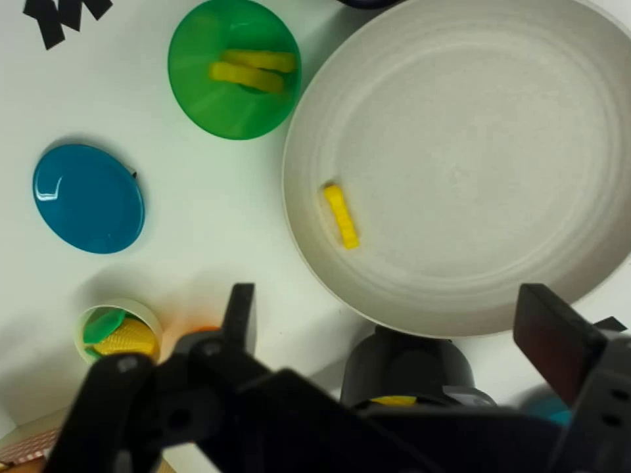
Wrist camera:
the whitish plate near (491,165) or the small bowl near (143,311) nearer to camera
The whitish plate sits closer.
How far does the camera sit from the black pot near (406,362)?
Approximately 37.6 centimetres.
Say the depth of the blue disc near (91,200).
Looks like 39.1 centimetres.
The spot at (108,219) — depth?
I'd estimate 39.7 centimetres.
